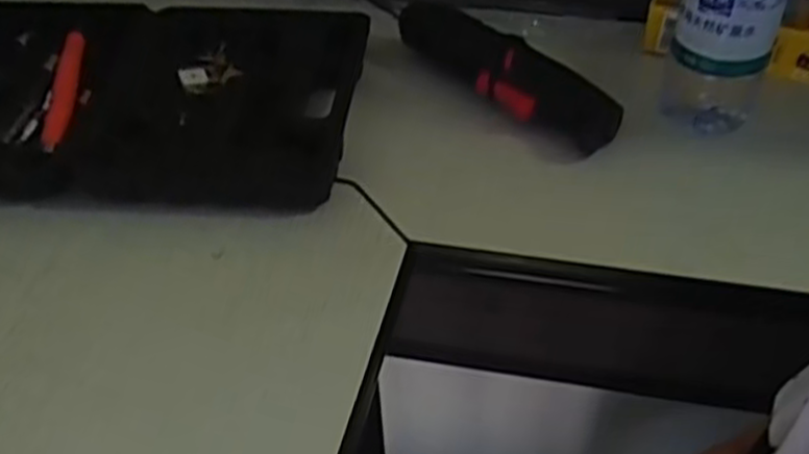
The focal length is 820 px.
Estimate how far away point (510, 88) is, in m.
0.548
